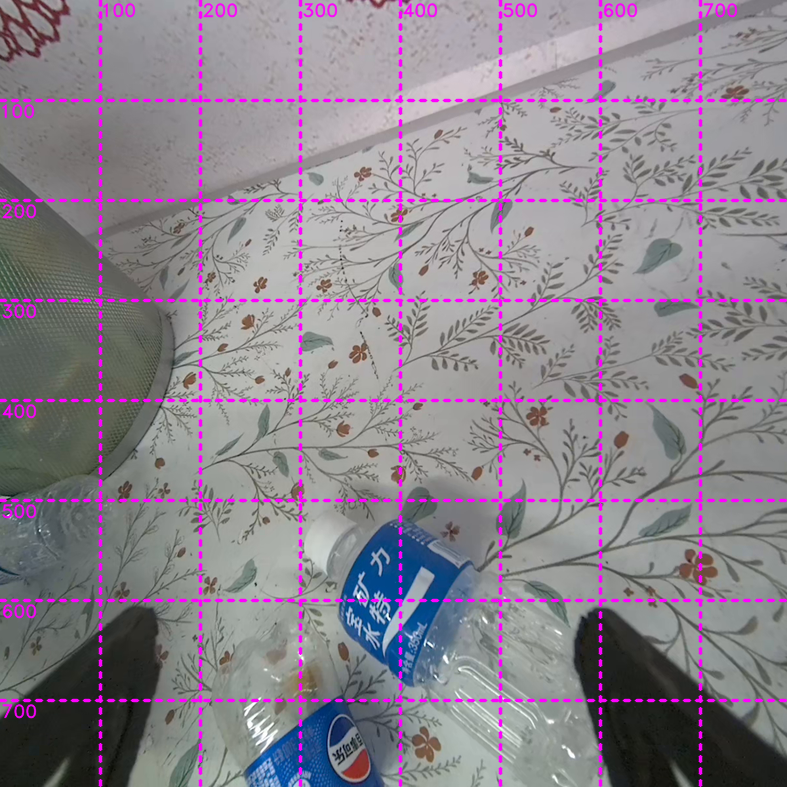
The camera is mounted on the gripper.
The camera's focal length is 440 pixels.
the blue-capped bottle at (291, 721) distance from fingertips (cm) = 17.3
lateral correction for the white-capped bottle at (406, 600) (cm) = 1.6 to the right
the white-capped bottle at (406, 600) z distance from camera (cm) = 20.7
